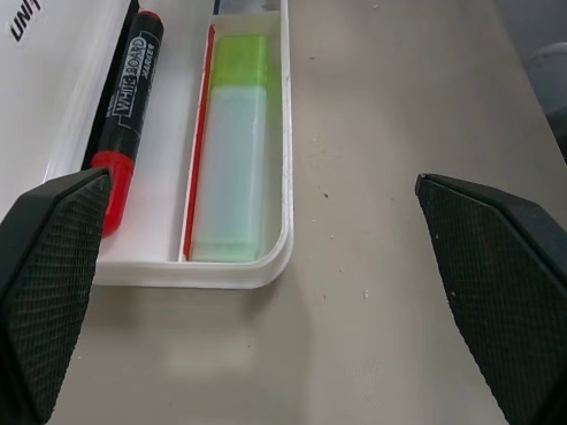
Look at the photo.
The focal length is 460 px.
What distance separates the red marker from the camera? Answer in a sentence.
The red marker lies at roughly 191 mm from the camera.
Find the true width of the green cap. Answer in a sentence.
The width of the green cap is 25 mm.
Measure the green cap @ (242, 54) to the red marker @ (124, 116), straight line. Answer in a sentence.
The segment joining the green cap @ (242, 54) and the red marker @ (124, 116) has a length of 62 mm.
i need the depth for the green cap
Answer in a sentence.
The distance between the lens and the green cap is 211 mm.
